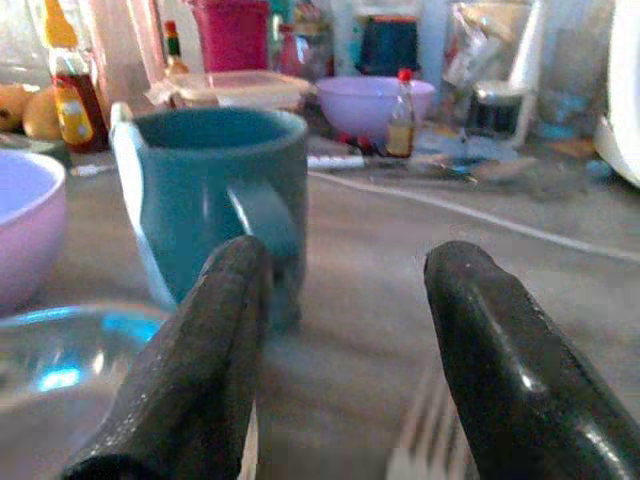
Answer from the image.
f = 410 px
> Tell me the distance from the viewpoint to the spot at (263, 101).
~40.2 centimetres
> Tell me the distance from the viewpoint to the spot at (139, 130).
~18.4 centimetres
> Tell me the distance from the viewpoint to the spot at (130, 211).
~16.2 centimetres
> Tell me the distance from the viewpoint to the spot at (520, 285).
~7.5 centimetres
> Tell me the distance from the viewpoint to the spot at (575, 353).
~5.9 centimetres
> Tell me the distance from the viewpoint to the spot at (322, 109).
~45.7 centimetres
